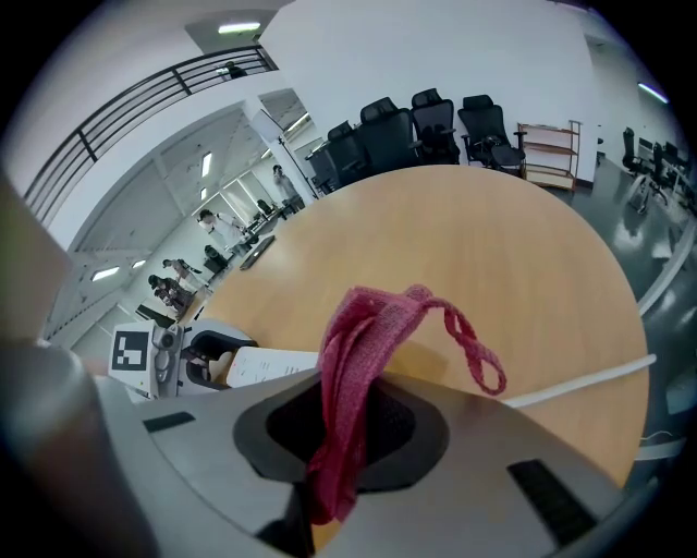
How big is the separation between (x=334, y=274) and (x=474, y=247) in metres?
0.208

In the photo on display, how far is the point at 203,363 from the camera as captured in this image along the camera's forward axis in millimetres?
203

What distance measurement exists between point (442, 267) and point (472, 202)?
0.585 feet

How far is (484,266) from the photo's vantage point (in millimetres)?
159

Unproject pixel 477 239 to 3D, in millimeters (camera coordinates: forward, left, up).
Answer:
(186, -182, 65)

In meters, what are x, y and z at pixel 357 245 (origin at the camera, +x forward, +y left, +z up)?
(0.294, -0.023, 0.075)

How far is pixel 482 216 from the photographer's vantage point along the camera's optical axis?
206mm

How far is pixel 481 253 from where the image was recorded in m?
0.170

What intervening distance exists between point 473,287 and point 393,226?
0.183m

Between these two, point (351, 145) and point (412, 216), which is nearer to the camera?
point (412, 216)

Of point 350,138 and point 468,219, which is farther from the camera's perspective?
point 350,138

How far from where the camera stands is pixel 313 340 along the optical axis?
200 mm

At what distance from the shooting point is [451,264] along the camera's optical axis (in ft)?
0.598

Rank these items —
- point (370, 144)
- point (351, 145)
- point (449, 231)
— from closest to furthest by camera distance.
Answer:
point (449, 231) → point (370, 144) → point (351, 145)

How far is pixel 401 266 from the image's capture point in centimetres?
21.6

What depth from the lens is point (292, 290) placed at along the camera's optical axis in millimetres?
293

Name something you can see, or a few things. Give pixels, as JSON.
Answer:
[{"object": "cloth", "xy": [354, 370]}, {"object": "strip", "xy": [273, 364]}]

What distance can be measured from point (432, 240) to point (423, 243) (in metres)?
0.016
